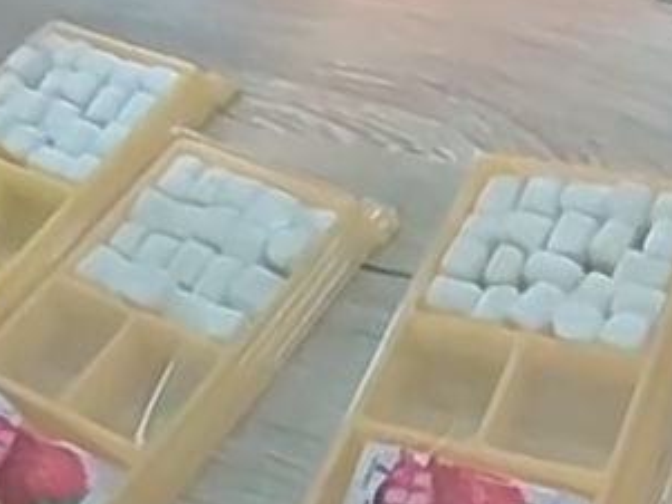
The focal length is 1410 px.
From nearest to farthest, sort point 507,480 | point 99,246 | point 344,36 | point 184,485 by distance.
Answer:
1. point 507,480
2. point 184,485
3. point 99,246
4. point 344,36

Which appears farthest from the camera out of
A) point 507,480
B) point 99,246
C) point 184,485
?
point 99,246

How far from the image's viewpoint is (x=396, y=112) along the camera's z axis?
0.424m

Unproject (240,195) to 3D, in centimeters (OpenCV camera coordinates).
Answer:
(-2.7, -1.6, 40.2)

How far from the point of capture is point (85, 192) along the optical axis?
41.8 centimetres

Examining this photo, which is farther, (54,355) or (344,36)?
(344,36)

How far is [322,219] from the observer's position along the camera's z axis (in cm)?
39.0

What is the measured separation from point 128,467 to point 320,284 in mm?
70

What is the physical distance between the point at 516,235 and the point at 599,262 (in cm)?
2.3

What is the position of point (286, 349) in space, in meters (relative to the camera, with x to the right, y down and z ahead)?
(-0.013, 0.026, 0.373)

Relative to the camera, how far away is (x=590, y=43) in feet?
1.382

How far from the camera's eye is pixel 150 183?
413 mm

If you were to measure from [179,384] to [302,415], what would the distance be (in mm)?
33

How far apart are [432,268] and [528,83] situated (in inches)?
3.17

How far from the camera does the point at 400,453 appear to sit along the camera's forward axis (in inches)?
13.02

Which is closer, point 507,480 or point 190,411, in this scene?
point 507,480

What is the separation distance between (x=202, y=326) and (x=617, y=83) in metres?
0.140

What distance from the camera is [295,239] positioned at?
1.264 ft

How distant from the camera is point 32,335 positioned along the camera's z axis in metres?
0.387

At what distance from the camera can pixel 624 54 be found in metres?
0.414

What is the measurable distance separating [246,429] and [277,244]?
52 millimetres

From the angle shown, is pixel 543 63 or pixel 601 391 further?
pixel 543 63

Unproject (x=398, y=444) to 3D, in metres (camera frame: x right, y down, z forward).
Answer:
(0.015, 0.046, 0.333)
